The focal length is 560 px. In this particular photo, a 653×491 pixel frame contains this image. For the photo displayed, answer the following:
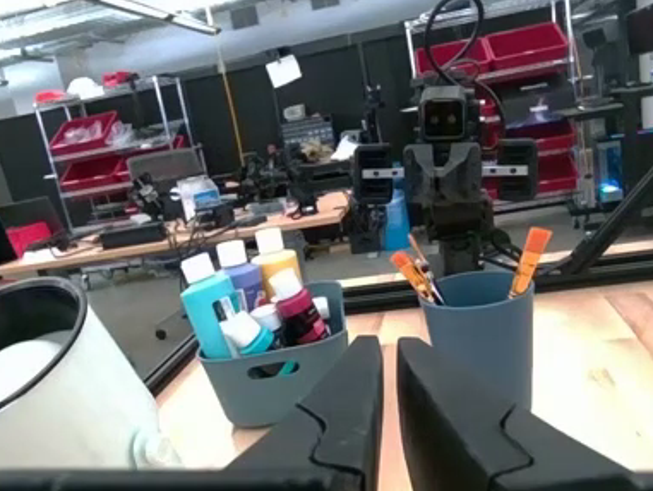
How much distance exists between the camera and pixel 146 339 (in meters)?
3.414

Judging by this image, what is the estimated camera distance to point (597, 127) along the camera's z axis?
12.757ft

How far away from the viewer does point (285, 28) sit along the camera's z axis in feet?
16.132

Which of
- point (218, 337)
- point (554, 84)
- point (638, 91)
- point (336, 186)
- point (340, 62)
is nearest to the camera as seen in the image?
point (218, 337)

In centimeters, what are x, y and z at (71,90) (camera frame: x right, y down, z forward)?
(-225.2, -136.6, 497.9)

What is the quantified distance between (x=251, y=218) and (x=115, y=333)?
183.8 cm

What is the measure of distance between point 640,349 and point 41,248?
2543mm

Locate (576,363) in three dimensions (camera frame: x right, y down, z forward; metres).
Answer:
(0.241, 0.113, 0.524)

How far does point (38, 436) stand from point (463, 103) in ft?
1.586

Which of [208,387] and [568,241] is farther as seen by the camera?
[568,241]

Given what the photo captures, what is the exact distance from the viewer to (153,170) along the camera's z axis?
10.904 ft

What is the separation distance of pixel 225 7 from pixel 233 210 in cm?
320.0

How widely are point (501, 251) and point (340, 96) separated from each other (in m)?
4.194

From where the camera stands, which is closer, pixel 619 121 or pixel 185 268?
pixel 185 268

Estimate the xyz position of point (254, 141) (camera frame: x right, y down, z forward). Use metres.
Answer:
(-0.629, -0.905, 4.923)

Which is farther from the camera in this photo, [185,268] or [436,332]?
[185,268]

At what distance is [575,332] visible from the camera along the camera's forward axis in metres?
0.592

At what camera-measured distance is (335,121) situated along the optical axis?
479.7 cm

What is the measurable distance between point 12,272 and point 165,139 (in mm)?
2719

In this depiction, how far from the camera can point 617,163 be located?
12.527 ft

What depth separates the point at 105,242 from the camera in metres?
2.315

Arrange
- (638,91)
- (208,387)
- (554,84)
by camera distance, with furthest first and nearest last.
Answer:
(554,84) > (638,91) > (208,387)

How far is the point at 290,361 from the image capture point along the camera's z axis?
0.493 metres
